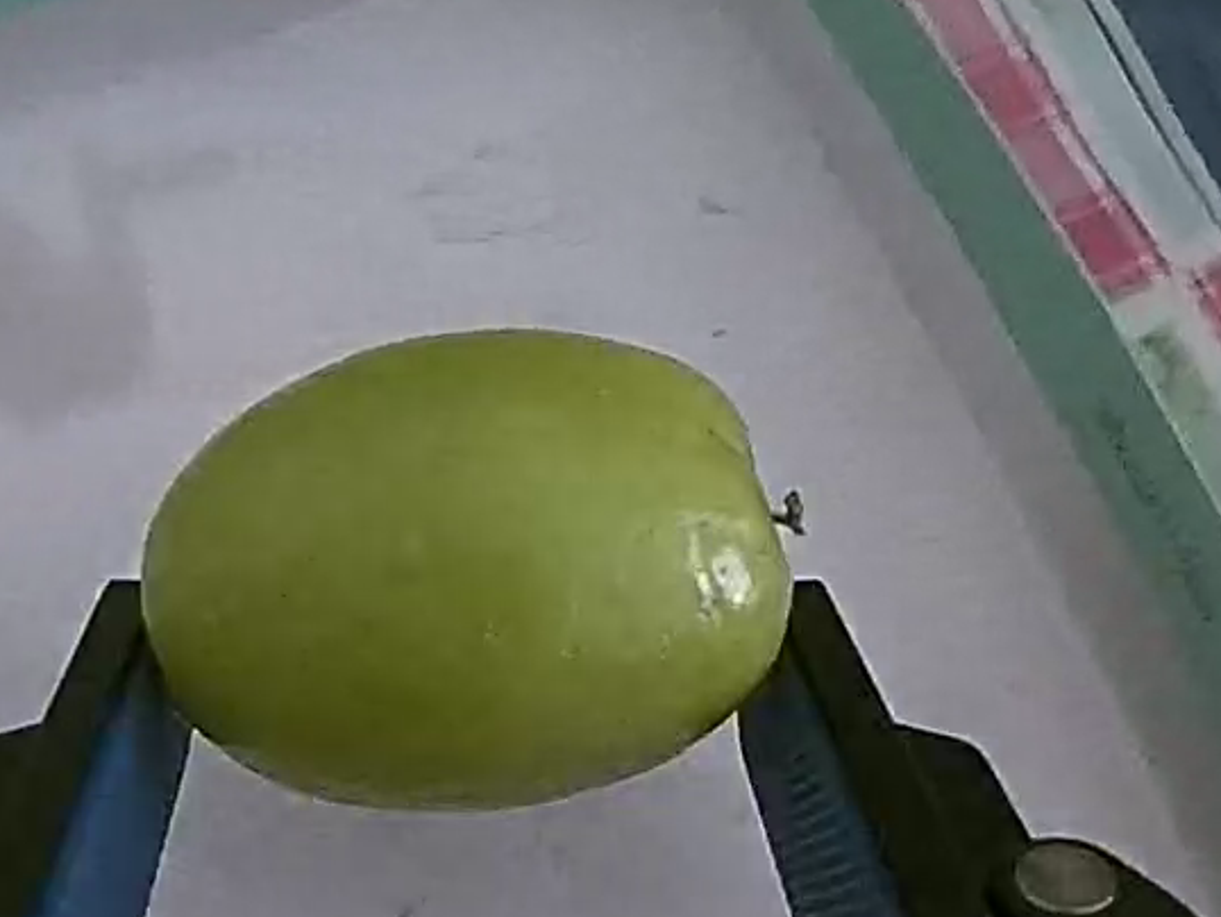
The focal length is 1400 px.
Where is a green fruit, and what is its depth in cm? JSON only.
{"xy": [489, 568], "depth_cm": 9.4}
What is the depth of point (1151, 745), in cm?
13.8
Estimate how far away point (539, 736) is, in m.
0.095
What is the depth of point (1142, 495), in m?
0.135
